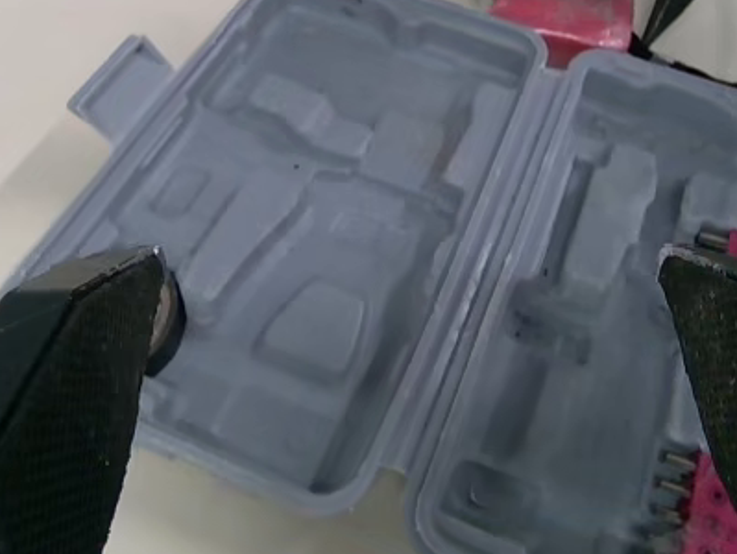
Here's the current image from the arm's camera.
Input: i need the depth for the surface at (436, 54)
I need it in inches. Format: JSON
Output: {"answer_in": 11.0}
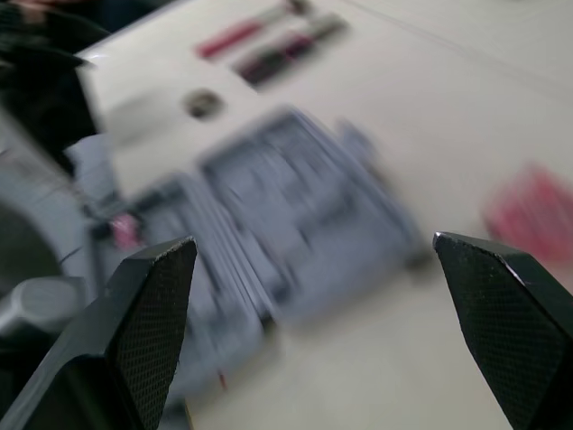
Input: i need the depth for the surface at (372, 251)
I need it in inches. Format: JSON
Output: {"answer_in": 10.2}
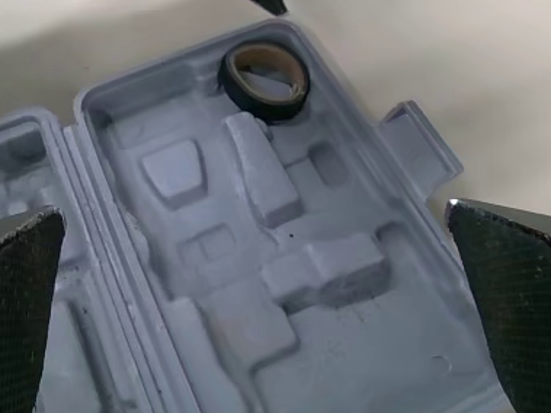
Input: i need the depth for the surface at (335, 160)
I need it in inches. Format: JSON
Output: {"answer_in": 10.5}
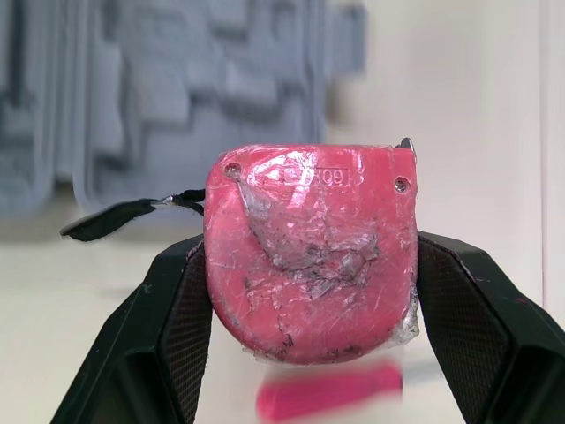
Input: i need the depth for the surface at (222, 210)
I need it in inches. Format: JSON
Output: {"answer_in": 3.4}
